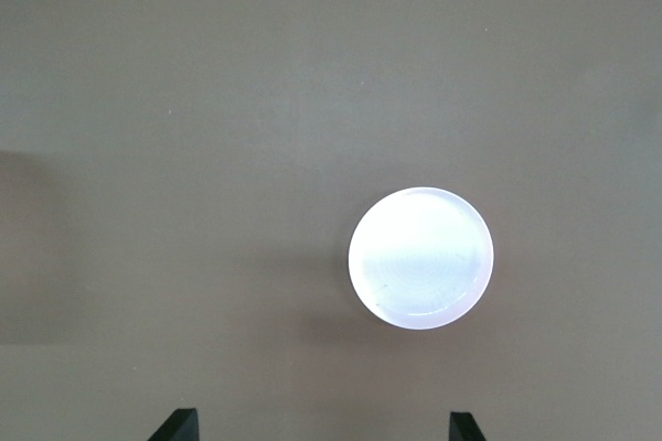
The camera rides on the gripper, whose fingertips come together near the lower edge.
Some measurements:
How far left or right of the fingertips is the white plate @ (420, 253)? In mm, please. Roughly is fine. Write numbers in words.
Right ninety-nine millimetres
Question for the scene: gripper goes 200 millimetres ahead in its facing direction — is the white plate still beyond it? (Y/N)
Y
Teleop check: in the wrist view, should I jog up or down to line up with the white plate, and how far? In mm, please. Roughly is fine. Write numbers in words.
Up thirty-one millimetres
